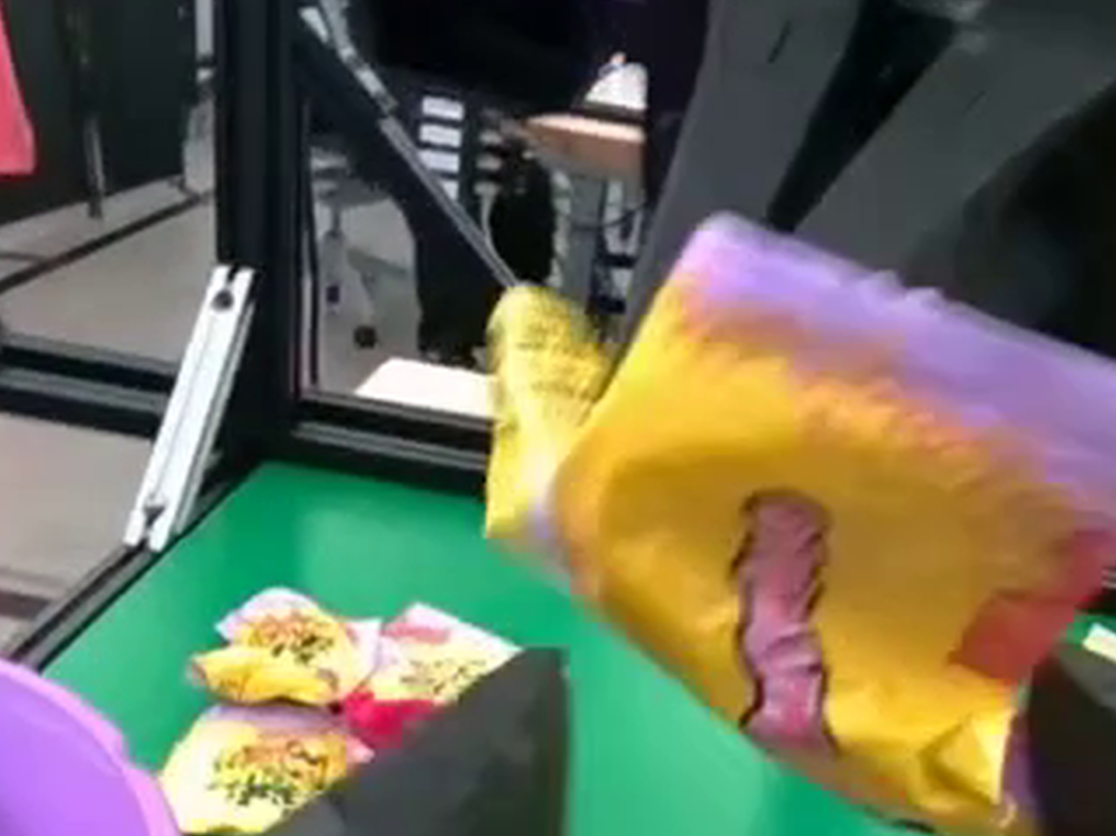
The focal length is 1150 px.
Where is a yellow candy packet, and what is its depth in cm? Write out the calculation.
Pixel: (288, 659)
Endpoints: (226, 644), (373, 650)
Size in pixels = sqrt((373 - 226)**2 + (650 - 644)**2) = 147 px
True size ~ 5.6 cm
Distance = focal length * true size / size in pixels = 1150 * 5.6 / 147 = 43.8 cm
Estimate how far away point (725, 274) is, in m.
0.09
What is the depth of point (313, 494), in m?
0.60
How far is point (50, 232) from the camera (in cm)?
354.1
